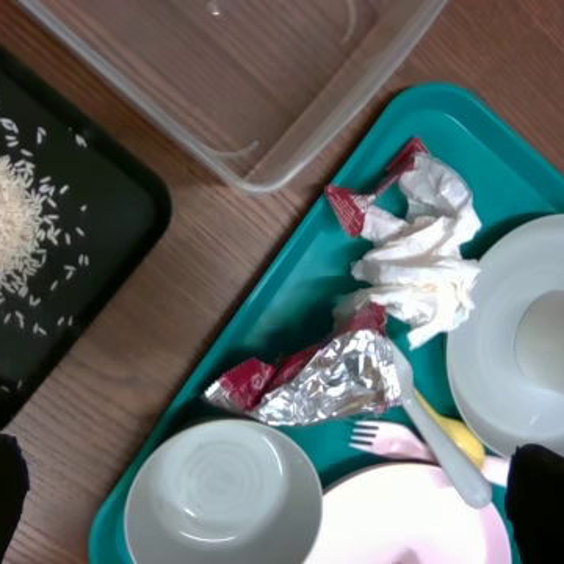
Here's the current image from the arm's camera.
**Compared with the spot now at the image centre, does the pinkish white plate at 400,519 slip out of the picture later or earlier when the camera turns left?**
Earlier

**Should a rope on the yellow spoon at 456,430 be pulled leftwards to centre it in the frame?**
Yes

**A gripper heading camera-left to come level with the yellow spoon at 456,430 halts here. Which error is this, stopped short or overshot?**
Overshot

